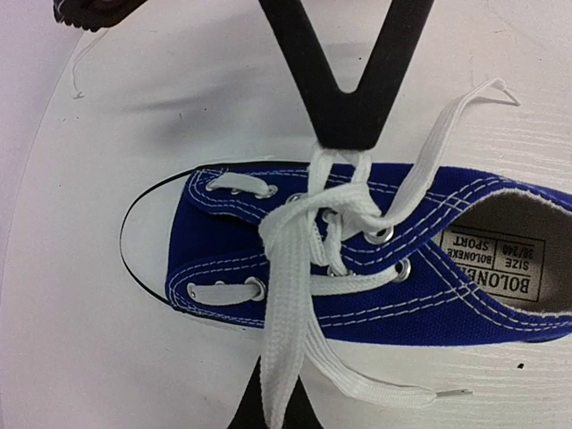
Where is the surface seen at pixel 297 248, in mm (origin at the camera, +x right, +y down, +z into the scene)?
(5, 11, 81)

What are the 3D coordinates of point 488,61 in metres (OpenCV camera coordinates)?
(0.128, -0.090, 0.139)

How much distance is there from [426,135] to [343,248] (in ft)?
0.316

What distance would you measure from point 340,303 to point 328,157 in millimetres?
45

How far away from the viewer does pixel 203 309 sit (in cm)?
13.1

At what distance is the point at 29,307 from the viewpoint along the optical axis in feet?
0.880

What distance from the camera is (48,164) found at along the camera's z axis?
1.013 ft

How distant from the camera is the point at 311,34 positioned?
68 millimetres

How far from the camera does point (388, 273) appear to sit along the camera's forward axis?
0.086 meters

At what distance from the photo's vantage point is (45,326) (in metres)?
0.247

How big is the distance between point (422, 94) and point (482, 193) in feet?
0.331

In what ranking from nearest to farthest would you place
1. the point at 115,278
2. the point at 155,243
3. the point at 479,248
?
the point at 479,248
the point at 155,243
the point at 115,278

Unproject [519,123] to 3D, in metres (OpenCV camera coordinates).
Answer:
(0.133, -0.047, 0.126)

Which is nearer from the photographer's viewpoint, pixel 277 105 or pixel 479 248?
pixel 479 248

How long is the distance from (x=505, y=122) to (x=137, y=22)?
39.4 cm

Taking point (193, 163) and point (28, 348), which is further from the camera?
point (28, 348)

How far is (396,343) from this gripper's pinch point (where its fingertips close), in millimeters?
39

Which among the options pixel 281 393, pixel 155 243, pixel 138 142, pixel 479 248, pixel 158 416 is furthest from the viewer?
pixel 138 142

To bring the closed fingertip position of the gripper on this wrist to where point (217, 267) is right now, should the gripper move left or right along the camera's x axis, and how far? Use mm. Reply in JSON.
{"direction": "left", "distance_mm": 24}

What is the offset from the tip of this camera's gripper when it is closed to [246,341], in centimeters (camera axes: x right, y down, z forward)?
(-1.8, 2.3, 6.6)

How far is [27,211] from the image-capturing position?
0.313 metres

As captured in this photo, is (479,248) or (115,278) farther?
(115,278)

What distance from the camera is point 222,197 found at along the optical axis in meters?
0.130

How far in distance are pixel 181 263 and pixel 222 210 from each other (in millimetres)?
34

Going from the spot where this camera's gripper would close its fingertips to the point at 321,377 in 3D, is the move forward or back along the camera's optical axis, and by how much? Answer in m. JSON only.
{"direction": "forward", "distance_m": 0.046}

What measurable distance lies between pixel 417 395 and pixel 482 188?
105 mm

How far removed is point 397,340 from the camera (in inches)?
3.33
